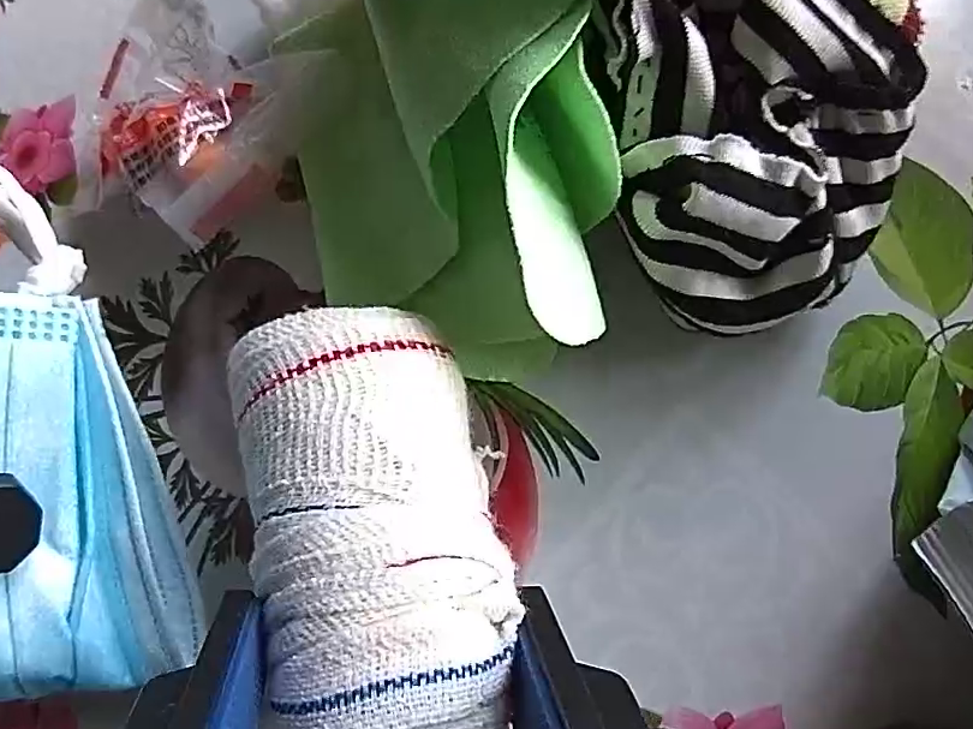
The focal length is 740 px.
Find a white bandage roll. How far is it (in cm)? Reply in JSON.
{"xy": [365, 505], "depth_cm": 11.0}
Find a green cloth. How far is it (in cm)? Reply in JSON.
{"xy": [476, 108], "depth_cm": 11.1}
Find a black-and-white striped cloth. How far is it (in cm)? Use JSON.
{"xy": [752, 131], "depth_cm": 10.8}
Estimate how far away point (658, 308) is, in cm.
14.8
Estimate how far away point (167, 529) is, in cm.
14.1
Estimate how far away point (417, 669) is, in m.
0.099
